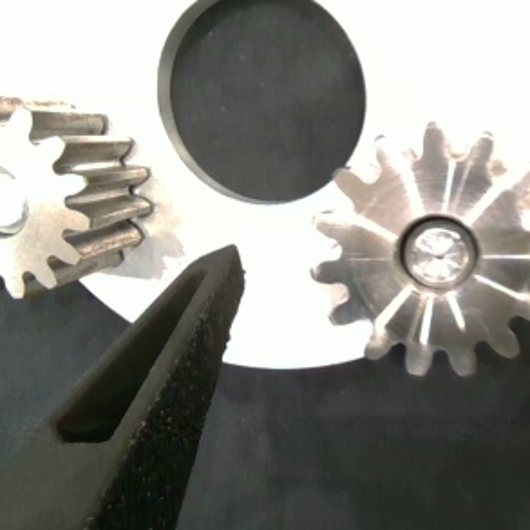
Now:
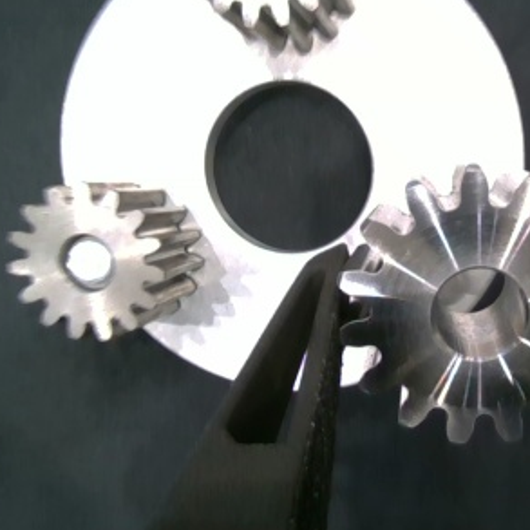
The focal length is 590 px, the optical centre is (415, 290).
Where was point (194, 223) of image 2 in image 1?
[141, 158]
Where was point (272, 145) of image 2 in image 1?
[243, 65]
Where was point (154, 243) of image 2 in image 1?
[78, 181]
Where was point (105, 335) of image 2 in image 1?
[17, 292]
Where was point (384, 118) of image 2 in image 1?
[384, 33]
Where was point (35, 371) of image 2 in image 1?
out of view
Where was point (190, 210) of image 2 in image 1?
[137, 142]
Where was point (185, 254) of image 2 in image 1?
[129, 196]
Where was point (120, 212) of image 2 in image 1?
[34, 138]
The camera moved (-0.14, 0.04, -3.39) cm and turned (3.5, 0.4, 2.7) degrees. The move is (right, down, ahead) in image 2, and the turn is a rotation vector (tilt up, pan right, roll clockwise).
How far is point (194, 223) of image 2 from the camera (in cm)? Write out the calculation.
Same point in image 1: (141, 158)
Lens distortion: small
Corrected for the turn = (141, 158) rotated by (-3.5, -0.4, -2.7) degrees = (134, 208)
Disparity in x = 134 - 194 = -60 px
Pixels from centre = 134 - 415 = -281 px
Depth = (focal length * move right - pixels from centre * move ahead) / disparity = (590 * (-0.14) - (-281) * (-3.39)) / (-60) = (-82.6 - 952.59) / (-60) = -1035.19 / (-60) = 17.3 cm
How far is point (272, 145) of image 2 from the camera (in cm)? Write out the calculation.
Same point in image 1: (243, 65)
Lens distortion: small
Corrected for the turn = (243, 65) rotated by (-3.5, -0.4, -2.7) degrees = (233, 113)
Disparity in x = 233 - 272 = -39 px
Pixels from centre = 233 - 415 = -182 px
Depth = (focal length * move right - pixels from centre * move ahead) / disparity = (590 * (-0.14) - (-182) * (-3.39)) / (-39) = (-82.6 - 616.98) / (-39) = -699.58 / (-39) = 17.9 cm
